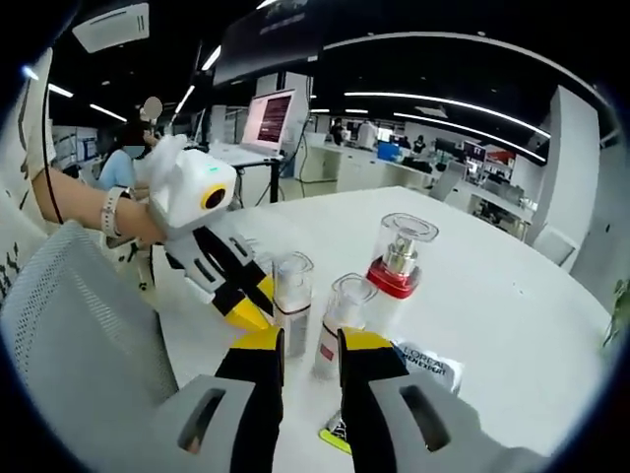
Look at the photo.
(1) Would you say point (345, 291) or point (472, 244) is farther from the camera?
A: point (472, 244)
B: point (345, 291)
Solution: A
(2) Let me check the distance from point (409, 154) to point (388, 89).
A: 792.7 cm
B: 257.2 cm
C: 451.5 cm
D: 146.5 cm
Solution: B
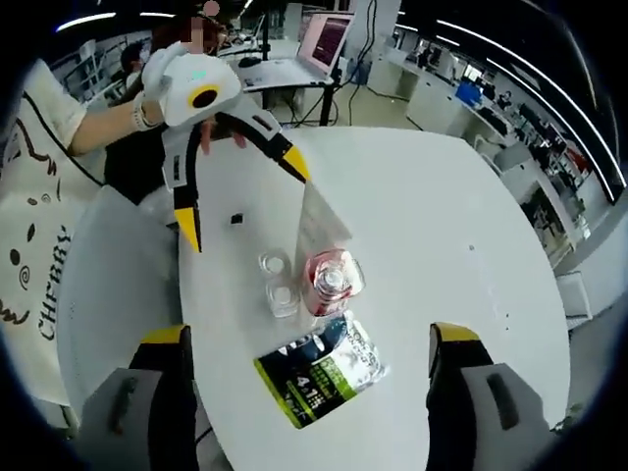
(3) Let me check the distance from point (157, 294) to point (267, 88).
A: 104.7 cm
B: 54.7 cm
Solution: B
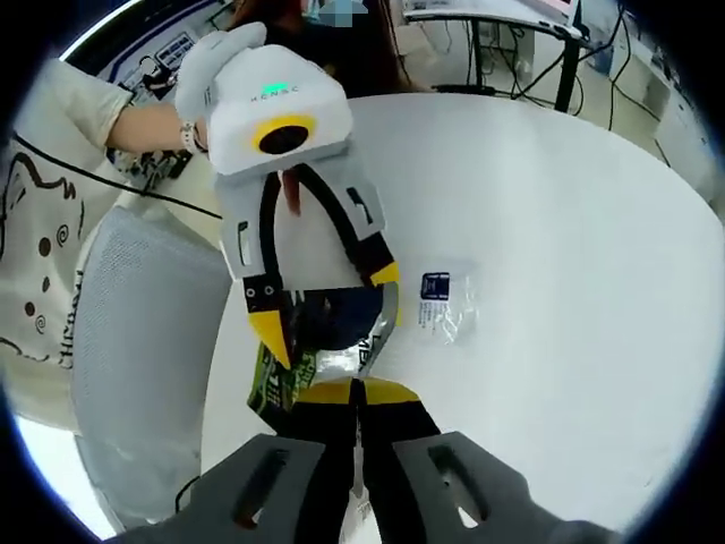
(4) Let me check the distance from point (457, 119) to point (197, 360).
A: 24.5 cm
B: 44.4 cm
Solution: B
